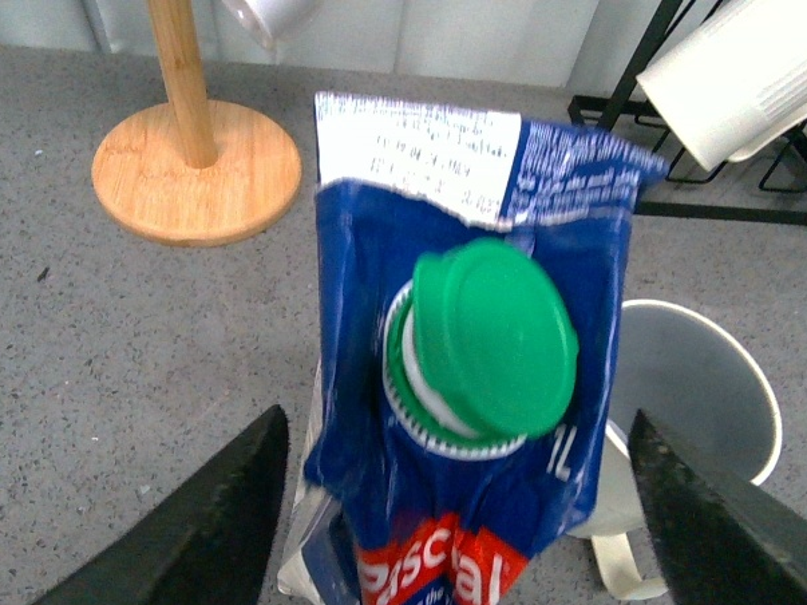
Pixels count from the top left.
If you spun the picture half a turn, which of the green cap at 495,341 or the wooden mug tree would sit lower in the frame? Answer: the wooden mug tree
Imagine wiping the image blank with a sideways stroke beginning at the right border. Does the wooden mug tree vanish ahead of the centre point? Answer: no
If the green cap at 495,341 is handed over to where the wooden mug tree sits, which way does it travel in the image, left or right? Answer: left
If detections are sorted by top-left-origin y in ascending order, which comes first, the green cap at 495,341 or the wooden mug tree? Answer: the wooden mug tree
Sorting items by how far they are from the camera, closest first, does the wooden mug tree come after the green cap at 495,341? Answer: yes
